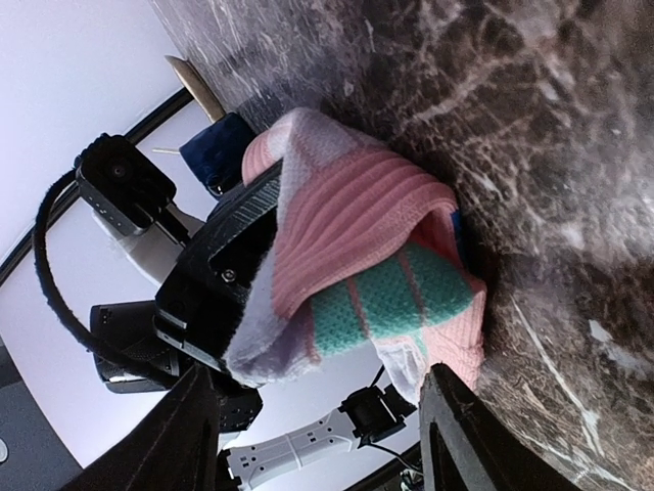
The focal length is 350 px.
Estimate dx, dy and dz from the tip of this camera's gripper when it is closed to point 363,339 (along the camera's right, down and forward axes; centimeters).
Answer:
(1.0, -0.7, 0.3)

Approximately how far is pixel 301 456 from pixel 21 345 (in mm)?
865

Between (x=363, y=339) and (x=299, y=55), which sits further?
(x=299, y=55)

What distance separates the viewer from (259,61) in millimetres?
154

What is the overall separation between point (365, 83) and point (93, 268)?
0.883 m

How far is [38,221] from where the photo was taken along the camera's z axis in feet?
0.411

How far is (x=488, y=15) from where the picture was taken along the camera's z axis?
0.117 ft

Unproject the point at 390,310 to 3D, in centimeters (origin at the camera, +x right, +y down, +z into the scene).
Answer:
(1.8, 1.5, 8.2)

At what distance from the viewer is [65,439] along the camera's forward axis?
713 mm

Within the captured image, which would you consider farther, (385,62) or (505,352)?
(505,352)

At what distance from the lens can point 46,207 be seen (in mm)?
132

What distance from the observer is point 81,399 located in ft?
2.366

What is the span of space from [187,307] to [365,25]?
13.4 cm

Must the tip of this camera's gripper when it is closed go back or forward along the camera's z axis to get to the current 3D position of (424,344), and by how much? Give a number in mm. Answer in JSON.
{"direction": "forward", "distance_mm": 56}

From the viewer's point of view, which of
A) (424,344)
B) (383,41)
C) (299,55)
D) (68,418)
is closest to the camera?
(383,41)

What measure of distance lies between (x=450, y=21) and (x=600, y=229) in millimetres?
39

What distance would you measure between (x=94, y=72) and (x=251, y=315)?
67.4 centimetres

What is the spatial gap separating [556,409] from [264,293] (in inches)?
4.39

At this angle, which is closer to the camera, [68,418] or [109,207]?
[109,207]

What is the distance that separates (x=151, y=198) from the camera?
16.6cm

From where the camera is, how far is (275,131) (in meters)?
0.112

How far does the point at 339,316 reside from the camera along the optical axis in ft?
0.274

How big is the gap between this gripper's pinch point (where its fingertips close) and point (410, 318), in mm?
25

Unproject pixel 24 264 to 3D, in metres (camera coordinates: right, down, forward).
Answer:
(-0.817, 0.049, 0.740)

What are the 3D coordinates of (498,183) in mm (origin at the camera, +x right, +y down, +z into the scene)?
(35, -12, 61)

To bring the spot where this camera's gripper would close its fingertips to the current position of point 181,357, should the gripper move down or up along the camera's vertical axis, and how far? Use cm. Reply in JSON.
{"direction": "down", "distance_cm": 4.5}

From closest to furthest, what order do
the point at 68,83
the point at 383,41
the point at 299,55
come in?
1. the point at 383,41
2. the point at 299,55
3. the point at 68,83
